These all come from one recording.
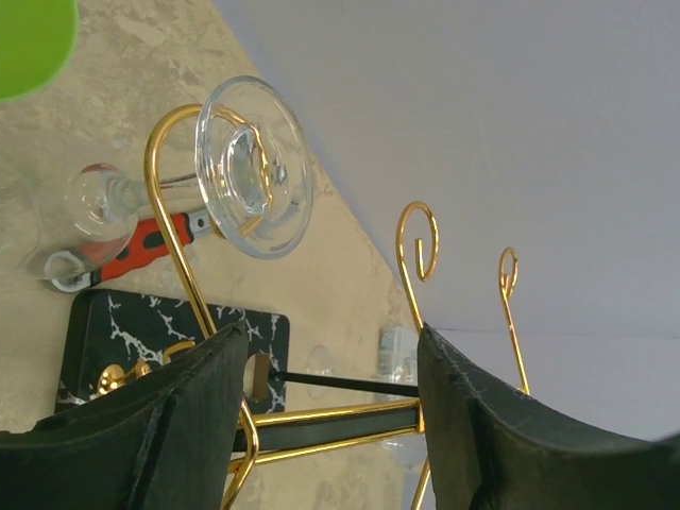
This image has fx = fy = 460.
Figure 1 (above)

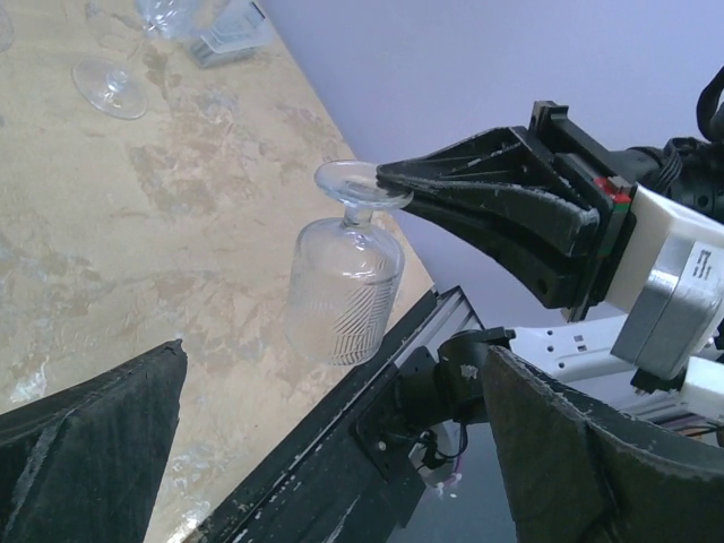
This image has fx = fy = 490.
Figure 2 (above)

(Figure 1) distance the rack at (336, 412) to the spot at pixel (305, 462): 0.442 metres
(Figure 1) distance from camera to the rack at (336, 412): 0.215 metres
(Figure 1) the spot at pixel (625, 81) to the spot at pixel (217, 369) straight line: 0.519 metres
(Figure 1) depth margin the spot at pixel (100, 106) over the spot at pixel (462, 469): 0.278 metres
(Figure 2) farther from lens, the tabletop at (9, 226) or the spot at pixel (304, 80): The spot at pixel (304, 80)
